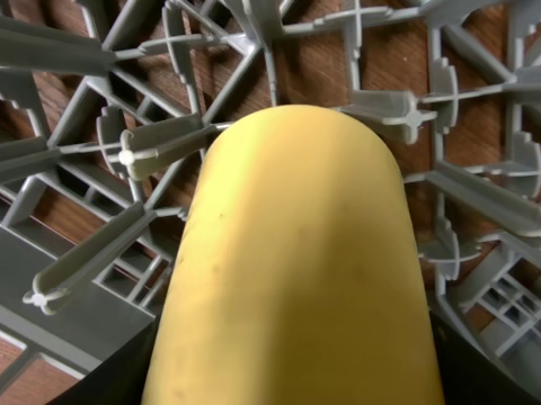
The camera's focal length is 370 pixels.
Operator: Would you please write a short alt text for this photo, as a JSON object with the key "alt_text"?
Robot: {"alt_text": "A smooth yellow object close to the camera, above a grey plastic rack with prongs on a brown wood-look surface."}
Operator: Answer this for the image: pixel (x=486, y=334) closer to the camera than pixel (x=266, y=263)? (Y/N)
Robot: N
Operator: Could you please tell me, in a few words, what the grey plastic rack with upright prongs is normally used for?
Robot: Holding dishes
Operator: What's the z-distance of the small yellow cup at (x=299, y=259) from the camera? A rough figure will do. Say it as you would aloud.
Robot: Seven centimetres
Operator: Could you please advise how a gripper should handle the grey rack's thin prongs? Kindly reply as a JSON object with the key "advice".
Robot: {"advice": "Avoid pulling or pressing hard on the thin prongs, as they could bend or snap."}
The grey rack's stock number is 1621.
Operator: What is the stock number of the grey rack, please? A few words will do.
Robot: 1621
